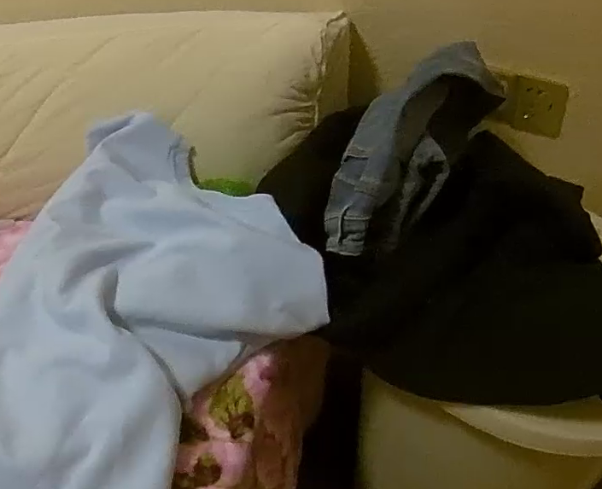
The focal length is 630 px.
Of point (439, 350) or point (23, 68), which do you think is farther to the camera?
point (23, 68)

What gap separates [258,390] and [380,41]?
551mm

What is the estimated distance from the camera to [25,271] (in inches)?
26.12

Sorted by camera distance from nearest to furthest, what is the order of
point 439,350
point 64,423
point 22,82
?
point 64,423
point 439,350
point 22,82

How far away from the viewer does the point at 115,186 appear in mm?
750

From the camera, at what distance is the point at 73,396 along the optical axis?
0.554 metres

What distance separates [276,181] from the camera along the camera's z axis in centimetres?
78.5

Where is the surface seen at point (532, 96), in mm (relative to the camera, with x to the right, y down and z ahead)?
(359, -241, 931)

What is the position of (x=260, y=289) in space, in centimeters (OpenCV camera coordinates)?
(-4.2, 4.6, 65.7)

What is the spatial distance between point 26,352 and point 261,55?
469mm

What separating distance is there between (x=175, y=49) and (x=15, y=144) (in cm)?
25.8

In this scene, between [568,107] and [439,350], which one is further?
[568,107]

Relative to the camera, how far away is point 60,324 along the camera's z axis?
1.993 ft

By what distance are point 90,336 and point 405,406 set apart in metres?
0.376

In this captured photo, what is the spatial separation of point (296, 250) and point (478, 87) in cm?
28.4

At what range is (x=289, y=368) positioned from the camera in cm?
75.7

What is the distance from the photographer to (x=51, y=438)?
0.522 m

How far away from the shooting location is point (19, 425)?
0.531 m

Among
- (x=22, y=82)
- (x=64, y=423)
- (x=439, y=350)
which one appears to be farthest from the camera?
(x=22, y=82)

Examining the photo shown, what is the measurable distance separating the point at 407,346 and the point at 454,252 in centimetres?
10.8

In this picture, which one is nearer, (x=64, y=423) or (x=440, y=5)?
(x=64, y=423)

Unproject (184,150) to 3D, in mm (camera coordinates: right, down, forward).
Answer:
(-142, -121, 800)

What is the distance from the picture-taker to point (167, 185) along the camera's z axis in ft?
2.490
